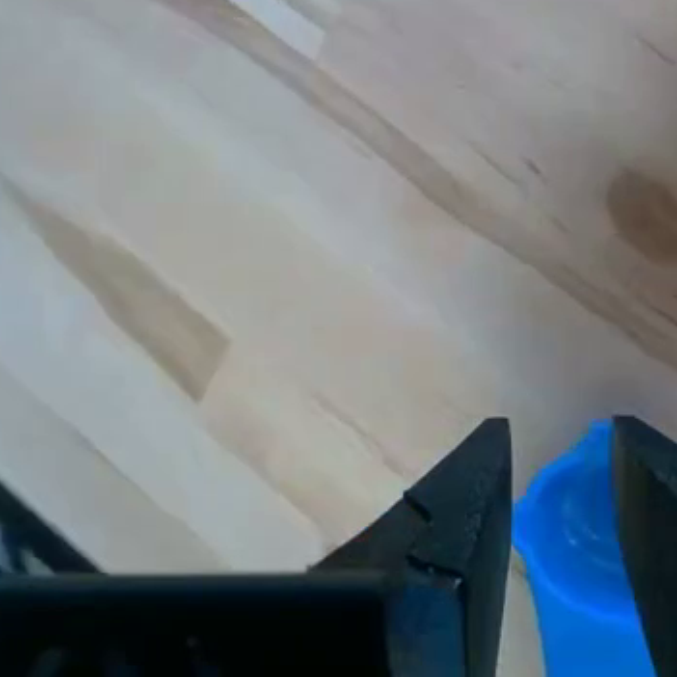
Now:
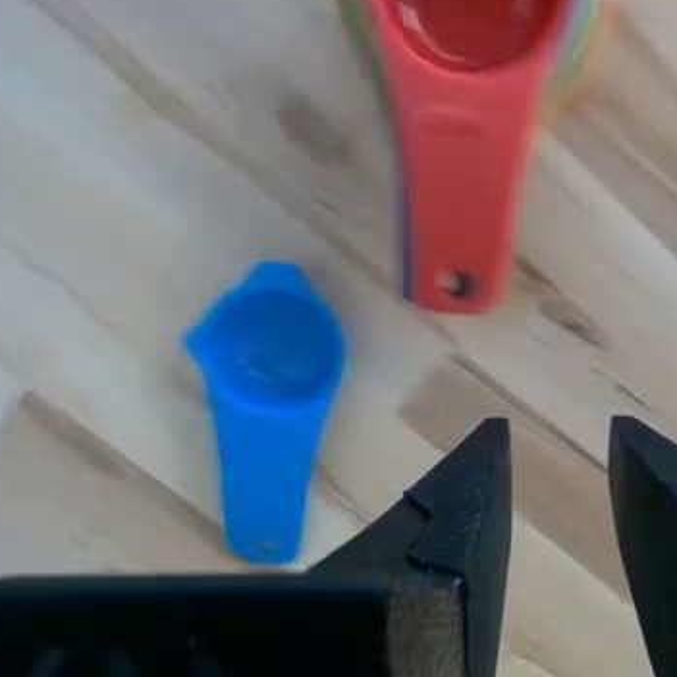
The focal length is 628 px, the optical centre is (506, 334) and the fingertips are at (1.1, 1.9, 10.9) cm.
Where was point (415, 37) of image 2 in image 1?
out of view
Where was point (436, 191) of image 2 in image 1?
out of view
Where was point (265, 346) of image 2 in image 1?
[598, 520]
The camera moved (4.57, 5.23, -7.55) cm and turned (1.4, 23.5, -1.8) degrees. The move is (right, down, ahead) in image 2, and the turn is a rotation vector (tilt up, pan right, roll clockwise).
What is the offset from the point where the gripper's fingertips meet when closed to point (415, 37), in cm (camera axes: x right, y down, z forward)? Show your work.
In image 1: out of view, so can't triangulate
Depth by eye ≈ 18.2 cm
Right of the camera = (x - centre x) × depth / focal length = (415 - 506) × 18.2 / 628 = -2.6 cm
Down from the camera = (y - centre y) × depth / focal length = (37 - 334) × 18.2 / 628 = -8.6 cm
From the fingertips = (right, down, depth) - fingertips = (-2.6, -8.6, 18.2) - (1.1, 1.9, 10.9) = (-3.7, -10.5, 7.3) cm
If I closed now, would that point be between the fingertips? no
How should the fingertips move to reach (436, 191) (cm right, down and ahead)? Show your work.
In image 1: out of view, so can't triangulate
Depth by eye ≈ 19.1 cm
Right of the camera = (x - centre x) × depth / focal length = (436 - 506) × 19.1 / 628 = -2.1 cm
Down from the camera = (y - centre y) × depth / focal length = (191 - 334) × 19.1 / 628 = -4.3 cm
From the fingertips = (right, down, depth) - fingertips = (-2.1, -4.3, 19.1) - (1.1, 1.9, 10.9) = (-3.2, -6.2, 8.2) cm
If I closed now, would that point be between the fingertips? no
